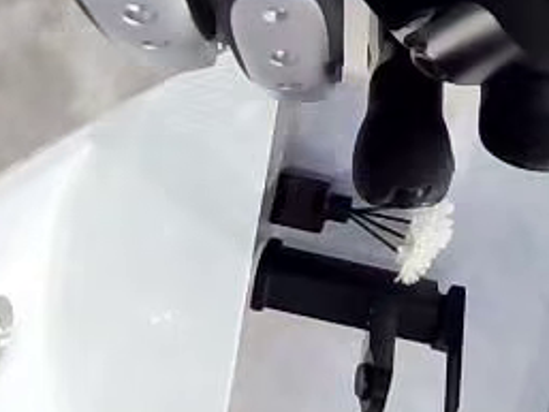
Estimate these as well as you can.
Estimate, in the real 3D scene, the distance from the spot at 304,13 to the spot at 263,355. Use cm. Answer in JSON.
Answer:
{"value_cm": 59.6}
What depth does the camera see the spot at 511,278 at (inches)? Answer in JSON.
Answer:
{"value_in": 23.4}
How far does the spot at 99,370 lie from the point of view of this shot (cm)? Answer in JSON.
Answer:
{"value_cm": 51.2}
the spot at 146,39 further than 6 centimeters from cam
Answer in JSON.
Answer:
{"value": true}
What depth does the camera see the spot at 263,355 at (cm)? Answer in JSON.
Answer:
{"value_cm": 66.6}
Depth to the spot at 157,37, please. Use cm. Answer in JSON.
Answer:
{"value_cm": 11.6}
